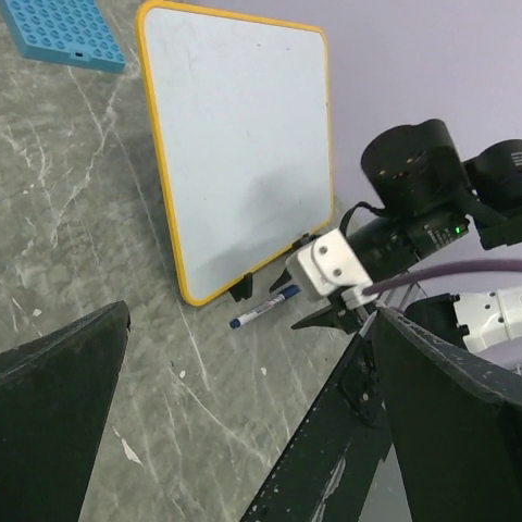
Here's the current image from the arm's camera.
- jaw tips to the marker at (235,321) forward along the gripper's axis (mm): 175
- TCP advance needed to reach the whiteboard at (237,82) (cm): 35.1
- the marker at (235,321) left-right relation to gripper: left
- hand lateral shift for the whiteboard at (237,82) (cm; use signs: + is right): -2.9
